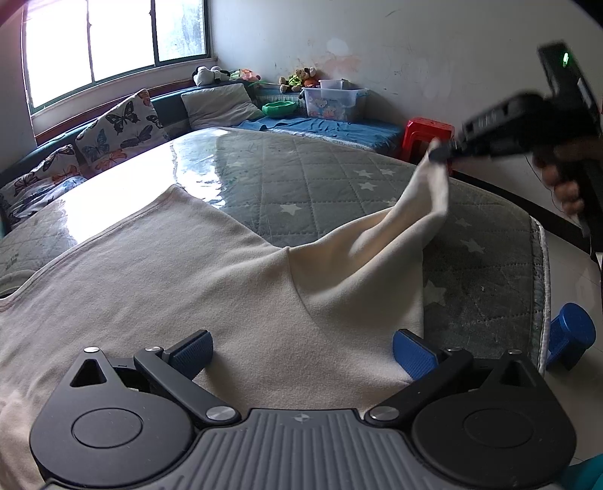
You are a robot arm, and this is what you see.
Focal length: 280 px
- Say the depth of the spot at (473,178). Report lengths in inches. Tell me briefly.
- Maybe 65.7 in.
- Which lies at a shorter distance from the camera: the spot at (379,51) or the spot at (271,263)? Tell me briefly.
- The spot at (271,263) is closest.
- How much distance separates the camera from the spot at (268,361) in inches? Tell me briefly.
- It's 5.7 in away.
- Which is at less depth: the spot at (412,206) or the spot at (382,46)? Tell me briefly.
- The spot at (412,206) is in front.
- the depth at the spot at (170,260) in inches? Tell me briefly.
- The spot at (170,260) sits about 8.4 in away.
